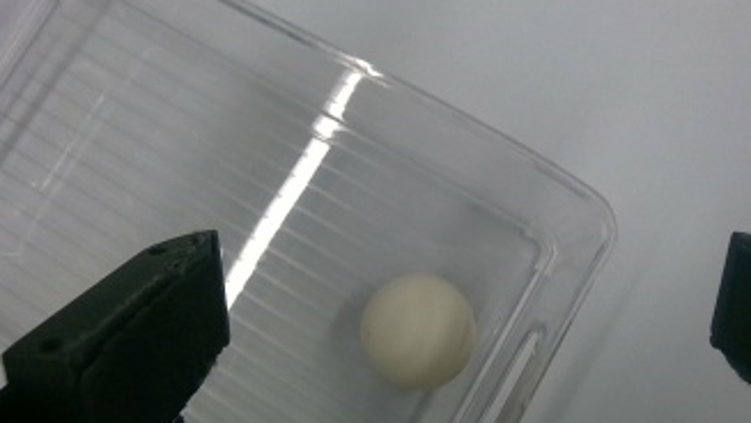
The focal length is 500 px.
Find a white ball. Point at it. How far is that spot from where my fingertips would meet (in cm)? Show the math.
Where the fingertips would meet: at (467, 249), depth ≈ 11.4 cm
White ball: at (416, 329), depth ≈ 19.8 cm
Ahead = object depth - fingertip depth = 19.8 - 11.4 = 8.4 cm
Right of the fingertips ≈ -1.3 cm
Down from the fingertips ≈ 3.8 cm
Straight-line distance = √(ahead² + right² + down²) = √(8.4² + (-1.3)² + 3.8²) = 9.3 cm
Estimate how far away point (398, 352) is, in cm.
19.8
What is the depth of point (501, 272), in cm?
20.7
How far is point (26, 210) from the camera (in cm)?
22.3
